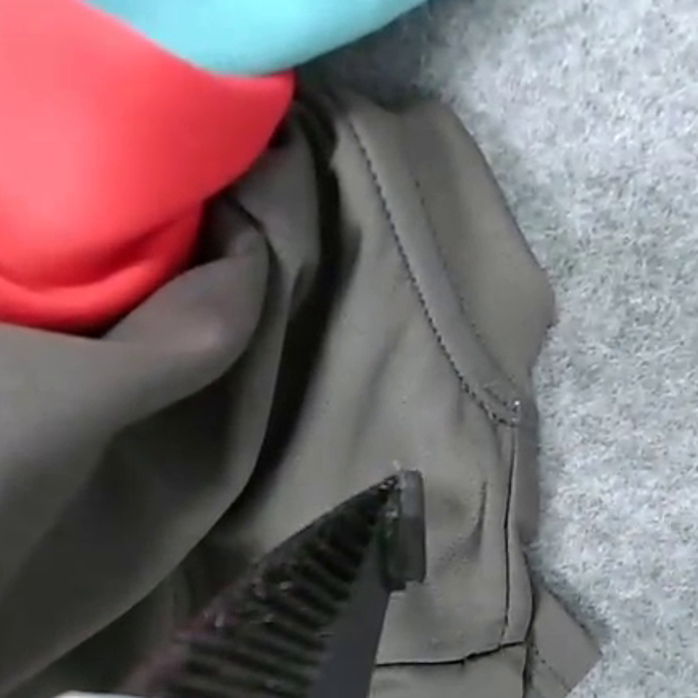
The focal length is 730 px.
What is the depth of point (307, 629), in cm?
9.1
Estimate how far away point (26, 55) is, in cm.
8.8
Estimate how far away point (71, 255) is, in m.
0.100
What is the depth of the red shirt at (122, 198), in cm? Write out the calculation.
Real span ≈ 3.8 cm
Endpoints: (122, 24), (122, 311)
Apparent span = 311 - 24 = 287 px
Depth = focal length · real span / apparent span = 730 · 3.8 / 287 = 9.7 cm
